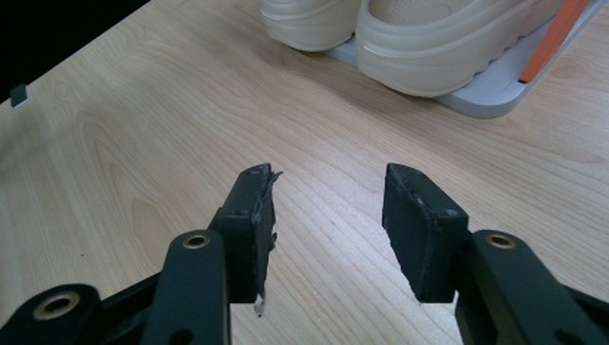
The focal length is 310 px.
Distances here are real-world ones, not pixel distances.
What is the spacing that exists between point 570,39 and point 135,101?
0.389 metres

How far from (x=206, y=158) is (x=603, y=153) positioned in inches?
10.57

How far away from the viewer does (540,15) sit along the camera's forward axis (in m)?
0.217

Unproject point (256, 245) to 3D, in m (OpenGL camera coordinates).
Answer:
(-0.011, -0.017, -0.074)

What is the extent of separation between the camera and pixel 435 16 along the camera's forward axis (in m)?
0.221

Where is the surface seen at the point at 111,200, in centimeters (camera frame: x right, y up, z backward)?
(-16.4, -2.4, -26.5)

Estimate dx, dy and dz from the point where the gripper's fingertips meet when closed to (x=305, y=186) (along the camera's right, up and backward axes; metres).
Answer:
(-0.008, -0.003, -0.109)

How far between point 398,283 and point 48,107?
17.41 inches

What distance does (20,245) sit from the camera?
0.871 feet

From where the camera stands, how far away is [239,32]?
35.4cm

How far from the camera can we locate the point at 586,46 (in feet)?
0.729

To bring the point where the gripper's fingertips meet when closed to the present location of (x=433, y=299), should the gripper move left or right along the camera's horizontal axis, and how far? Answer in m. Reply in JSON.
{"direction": "right", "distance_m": 0.023}

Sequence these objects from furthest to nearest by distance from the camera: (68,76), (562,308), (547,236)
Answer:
(68,76) > (547,236) > (562,308)

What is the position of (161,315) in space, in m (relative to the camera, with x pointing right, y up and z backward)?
(-0.023, -0.024, -0.051)

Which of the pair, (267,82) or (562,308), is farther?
(267,82)

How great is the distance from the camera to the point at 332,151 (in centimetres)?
23.1

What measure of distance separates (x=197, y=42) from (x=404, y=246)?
0.364m

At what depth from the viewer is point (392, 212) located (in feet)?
0.311

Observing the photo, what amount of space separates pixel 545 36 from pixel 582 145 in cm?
7.0

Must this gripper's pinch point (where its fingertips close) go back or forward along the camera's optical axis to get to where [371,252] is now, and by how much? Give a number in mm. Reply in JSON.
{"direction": "forward", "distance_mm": 72}

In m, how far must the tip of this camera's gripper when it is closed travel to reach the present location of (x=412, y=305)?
0.096

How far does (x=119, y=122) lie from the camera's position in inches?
12.68

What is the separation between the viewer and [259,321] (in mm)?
181

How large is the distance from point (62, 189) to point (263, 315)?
0.787 ft

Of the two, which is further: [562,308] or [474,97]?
[474,97]

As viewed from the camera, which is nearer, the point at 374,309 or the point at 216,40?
the point at 374,309

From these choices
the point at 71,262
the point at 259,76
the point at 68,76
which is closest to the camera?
the point at 71,262
